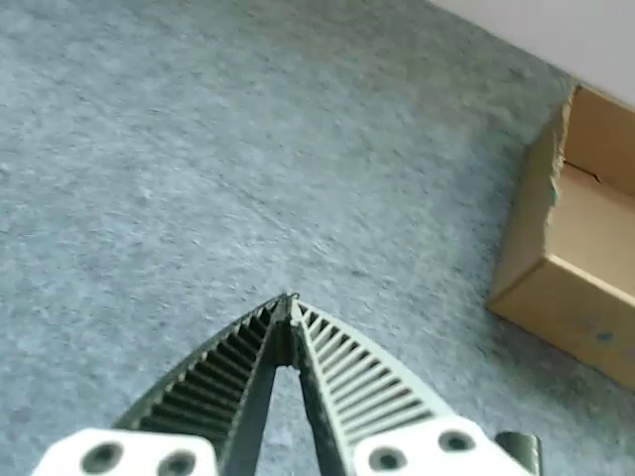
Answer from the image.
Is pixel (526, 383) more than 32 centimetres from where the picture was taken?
no
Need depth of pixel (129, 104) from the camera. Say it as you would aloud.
twenty-seven centimetres
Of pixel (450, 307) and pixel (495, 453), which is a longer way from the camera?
pixel (450, 307)
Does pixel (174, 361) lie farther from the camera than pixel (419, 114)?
no
